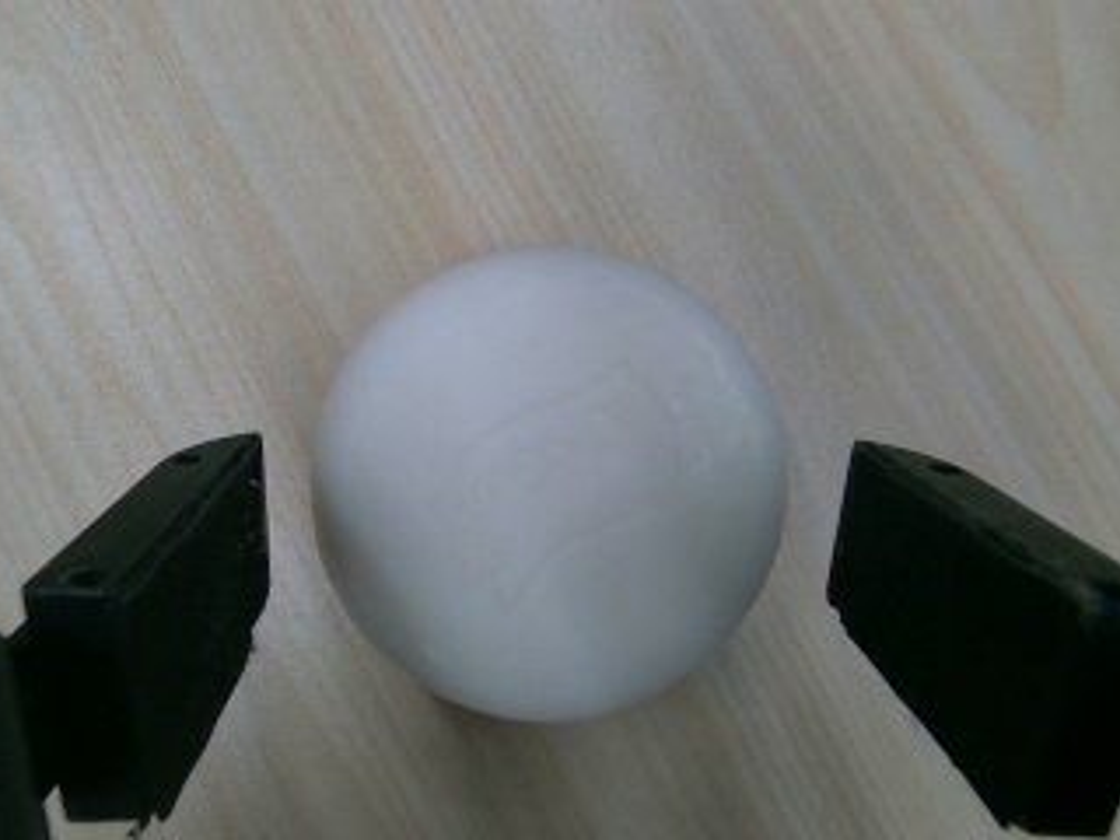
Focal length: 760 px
- Compared to 10 cm, is the white ball seen at (551,481) wider?
A: Yes
B: No
- B
